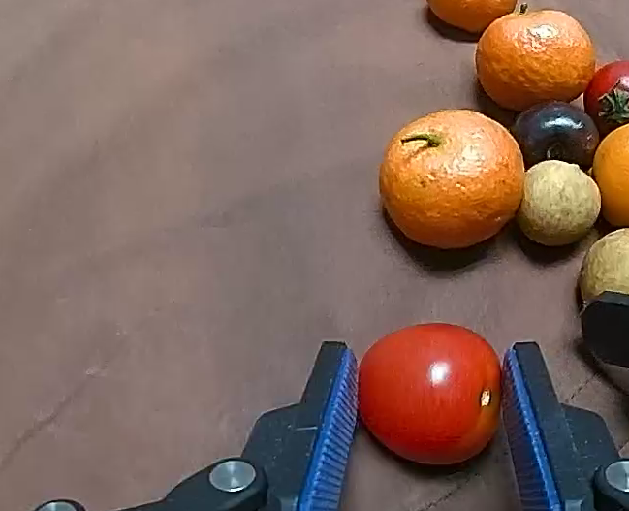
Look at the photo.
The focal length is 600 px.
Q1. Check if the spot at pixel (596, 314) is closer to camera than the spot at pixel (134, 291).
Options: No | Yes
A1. Yes

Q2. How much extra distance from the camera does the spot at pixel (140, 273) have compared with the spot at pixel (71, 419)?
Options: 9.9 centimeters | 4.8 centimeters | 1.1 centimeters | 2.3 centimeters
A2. 2.3 centimeters

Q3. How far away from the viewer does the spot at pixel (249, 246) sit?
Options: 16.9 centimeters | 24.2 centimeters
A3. 16.9 centimeters

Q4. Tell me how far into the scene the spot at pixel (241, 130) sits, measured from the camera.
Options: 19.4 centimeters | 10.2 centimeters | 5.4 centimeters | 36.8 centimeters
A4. 19.4 centimeters

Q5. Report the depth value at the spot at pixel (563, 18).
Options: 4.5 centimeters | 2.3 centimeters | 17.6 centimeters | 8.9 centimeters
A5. 17.6 centimeters

